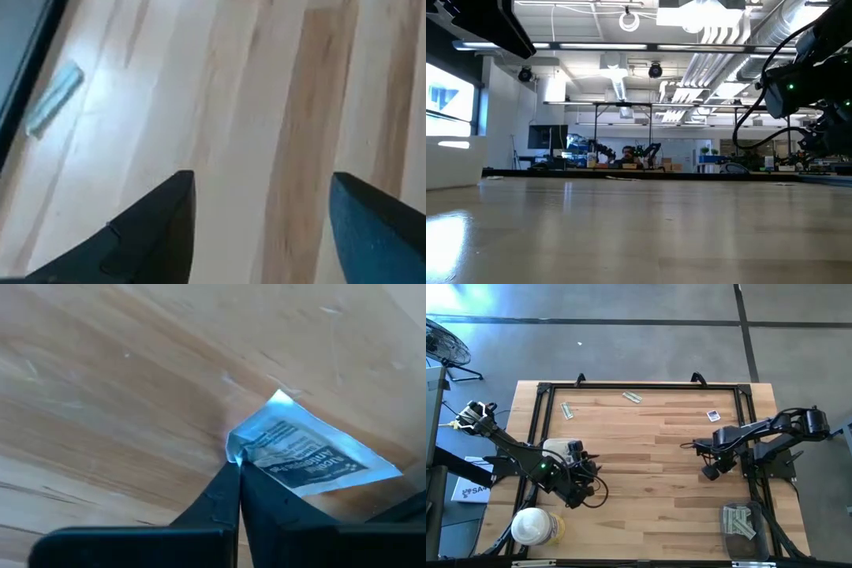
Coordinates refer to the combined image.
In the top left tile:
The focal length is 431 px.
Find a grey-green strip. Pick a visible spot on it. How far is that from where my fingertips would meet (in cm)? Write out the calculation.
Where the fingertips would meet: pixel (270, 196), depth ≈ 11.0 cm
Grey-green strip: pixel (55, 96), depth ≈ 46.9 cm
Ahead = object depth − fingertip depth = 46.9 − 11.0 = 35.9 cm
Right of the fingertips ≈ -20.2 cm
Down from the fingertips ≈ -4.7 cm
Total distance = √(ahead² + right² + down²) = √(35.9² + (-20.2)² + (-4.7)²) = 41.5 cm
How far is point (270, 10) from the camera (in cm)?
36.7
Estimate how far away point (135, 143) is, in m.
0.384
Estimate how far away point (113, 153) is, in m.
0.394
